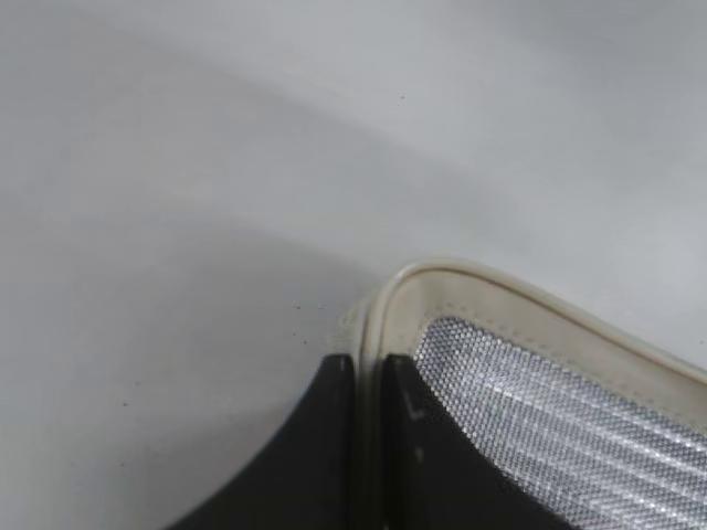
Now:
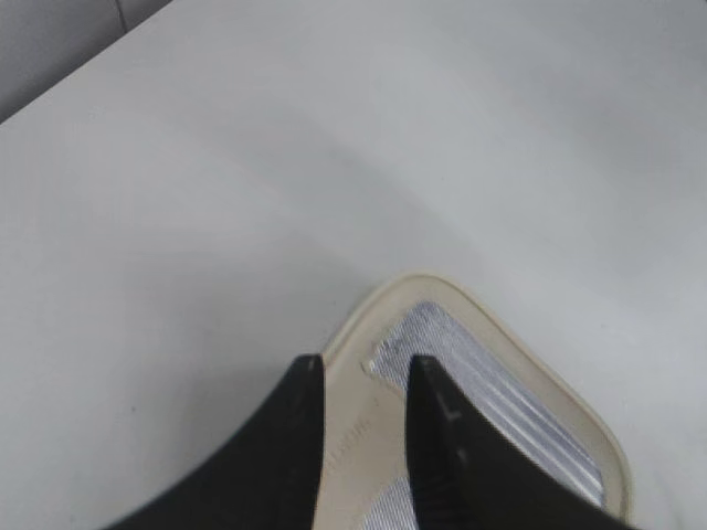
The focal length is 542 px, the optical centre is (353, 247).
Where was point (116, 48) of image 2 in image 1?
out of view
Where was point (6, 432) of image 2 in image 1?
out of view
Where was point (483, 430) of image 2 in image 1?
on the gripper
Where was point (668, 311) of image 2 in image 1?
out of view
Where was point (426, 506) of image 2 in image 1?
on the gripper
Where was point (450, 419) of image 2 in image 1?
on the gripper
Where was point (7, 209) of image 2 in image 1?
out of view
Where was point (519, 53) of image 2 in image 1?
out of view
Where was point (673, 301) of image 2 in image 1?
out of view
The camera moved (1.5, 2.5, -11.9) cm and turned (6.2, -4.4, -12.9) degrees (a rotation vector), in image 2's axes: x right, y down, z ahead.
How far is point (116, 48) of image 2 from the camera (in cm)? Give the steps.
Match in image 1: out of view, so can't triangulate
Depth by eye ~ 46.4 cm
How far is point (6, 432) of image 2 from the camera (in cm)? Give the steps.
Match in image 1: out of view, so can't triangulate
Depth by eye ~ 34.1 cm
